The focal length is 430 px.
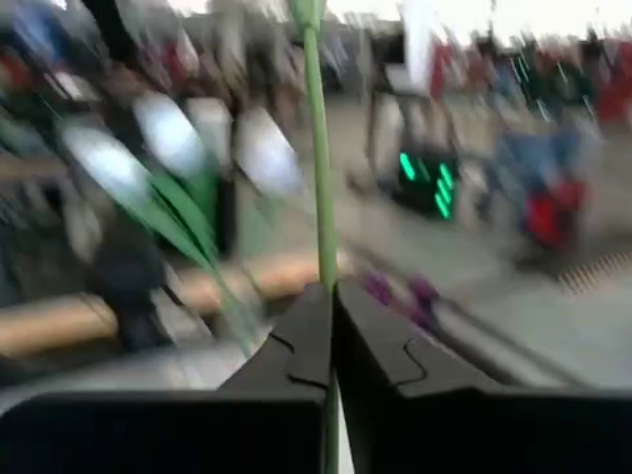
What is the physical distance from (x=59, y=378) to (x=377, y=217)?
3.219 metres

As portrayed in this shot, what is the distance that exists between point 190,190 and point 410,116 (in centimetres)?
366.8

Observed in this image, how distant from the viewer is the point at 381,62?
3.727 meters

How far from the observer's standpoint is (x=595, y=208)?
336.2 cm

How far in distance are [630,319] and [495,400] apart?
2834 millimetres

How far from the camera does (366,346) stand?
7.3cm

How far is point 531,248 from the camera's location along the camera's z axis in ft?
10.221

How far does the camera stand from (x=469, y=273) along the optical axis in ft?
8.967

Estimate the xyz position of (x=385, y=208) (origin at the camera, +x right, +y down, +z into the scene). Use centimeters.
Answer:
(59.5, -24.8, 379.2)

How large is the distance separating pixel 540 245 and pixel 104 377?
3241 mm

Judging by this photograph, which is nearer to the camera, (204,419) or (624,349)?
(204,419)

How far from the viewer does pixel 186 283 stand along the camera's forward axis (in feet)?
2.247

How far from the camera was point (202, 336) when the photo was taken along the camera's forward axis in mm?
560

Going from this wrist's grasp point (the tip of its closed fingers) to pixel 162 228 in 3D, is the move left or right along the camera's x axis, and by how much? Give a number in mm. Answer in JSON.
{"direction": "left", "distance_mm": 124}

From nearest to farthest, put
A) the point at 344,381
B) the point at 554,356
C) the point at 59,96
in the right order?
the point at 344,381 < the point at 59,96 < the point at 554,356

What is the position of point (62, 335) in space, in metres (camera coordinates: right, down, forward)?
(-0.346, 0.134, 0.552)

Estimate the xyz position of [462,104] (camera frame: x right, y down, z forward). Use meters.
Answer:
(1.195, -1.086, 3.584)

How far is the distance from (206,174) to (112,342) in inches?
13.37

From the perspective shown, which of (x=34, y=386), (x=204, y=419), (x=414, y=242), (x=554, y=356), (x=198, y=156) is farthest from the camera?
(x=414, y=242)

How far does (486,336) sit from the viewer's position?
2131 mm

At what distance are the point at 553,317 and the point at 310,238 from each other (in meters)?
1.526

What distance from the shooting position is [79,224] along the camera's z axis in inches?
107.63

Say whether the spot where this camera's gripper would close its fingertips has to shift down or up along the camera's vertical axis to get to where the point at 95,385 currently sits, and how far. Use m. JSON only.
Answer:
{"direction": "down", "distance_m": 0.157}

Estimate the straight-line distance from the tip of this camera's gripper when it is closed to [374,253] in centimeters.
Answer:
288.5

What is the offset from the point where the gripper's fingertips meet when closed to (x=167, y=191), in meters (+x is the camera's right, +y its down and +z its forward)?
(-0.114, -0.052, 0.205)

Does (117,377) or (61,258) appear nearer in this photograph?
(117,377)

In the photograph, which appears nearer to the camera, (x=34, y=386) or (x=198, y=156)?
(x=198, y=156)
